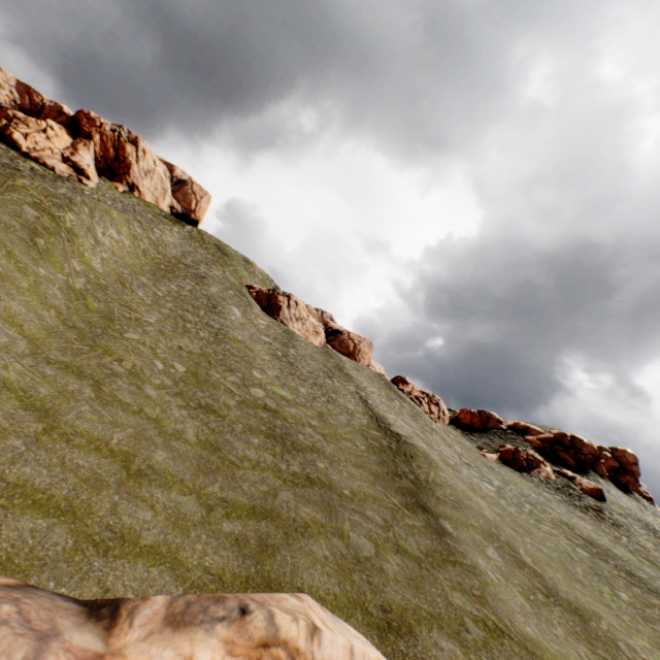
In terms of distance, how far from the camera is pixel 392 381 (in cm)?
6078

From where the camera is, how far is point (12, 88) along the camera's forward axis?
177 feet

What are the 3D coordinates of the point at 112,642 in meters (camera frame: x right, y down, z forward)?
(-3.45, 4.97, 5.24)

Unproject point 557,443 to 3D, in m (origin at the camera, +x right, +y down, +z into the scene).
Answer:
(36.69, 18.39, 53.25)

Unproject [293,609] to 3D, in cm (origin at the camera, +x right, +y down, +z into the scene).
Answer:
(-80, 614, 724)

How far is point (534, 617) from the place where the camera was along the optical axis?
46.7 ft

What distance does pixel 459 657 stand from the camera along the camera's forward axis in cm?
1029

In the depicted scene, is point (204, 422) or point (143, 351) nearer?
point (204, 422)

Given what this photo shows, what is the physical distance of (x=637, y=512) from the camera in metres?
45.7

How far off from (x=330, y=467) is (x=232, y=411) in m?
6.66

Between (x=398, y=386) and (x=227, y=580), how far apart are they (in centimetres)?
5103

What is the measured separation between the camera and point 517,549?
19.5m

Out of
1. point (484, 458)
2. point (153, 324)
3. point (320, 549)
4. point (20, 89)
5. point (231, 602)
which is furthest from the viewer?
point (20, 89)

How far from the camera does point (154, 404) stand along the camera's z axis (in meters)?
16.3

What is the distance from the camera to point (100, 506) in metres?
9.71

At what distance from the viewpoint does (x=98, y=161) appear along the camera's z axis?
55750 millimetres

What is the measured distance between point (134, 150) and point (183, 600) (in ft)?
237

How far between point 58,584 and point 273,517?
721cm

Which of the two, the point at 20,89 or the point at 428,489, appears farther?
the point at 20,89

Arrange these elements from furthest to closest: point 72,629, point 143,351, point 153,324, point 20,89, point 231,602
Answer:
point 20,89
point 153,324
point 143,351
point 231,602
point 72,629

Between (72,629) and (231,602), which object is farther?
(231,602)

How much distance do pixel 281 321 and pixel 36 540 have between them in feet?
150

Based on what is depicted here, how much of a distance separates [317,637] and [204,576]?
4342 mm
